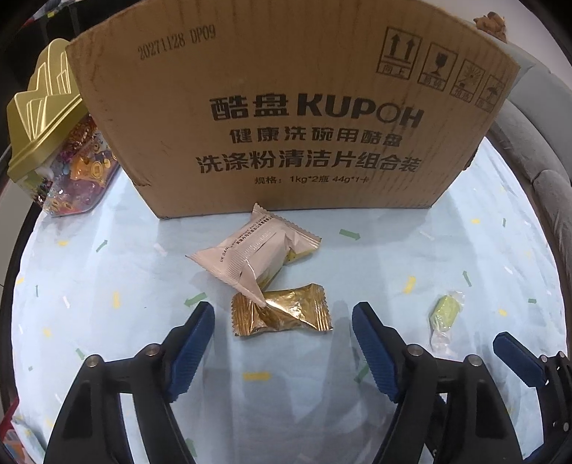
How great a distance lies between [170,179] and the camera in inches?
4.89

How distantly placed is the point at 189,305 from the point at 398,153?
0.158 meters

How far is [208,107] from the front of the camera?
0.086 m

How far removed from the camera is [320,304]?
128 millimetres

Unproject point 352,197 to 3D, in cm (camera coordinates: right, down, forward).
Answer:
(4.7, -2.5, 15.4)

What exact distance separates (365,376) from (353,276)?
0.065m

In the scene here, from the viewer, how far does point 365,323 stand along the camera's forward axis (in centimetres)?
9.4

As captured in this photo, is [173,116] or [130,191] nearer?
[173,116]

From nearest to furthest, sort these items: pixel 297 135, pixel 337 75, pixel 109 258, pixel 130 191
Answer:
1. pixel 337 75
2. pixel 297 135
3. pixel 109 258
4. pixel 130 191

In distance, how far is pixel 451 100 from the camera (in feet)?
0.257

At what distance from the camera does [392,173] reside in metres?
0.132

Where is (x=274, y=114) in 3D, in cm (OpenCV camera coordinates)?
(-0.5, -5.4, 9.4)

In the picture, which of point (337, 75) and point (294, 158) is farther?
point (294, 158)

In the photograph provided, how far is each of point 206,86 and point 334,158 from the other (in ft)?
0.253

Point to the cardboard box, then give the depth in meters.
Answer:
(286, 117), 0.096 meters

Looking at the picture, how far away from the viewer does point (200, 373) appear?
108 mm

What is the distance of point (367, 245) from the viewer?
6.05 inches

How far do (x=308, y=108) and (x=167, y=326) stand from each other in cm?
14.8
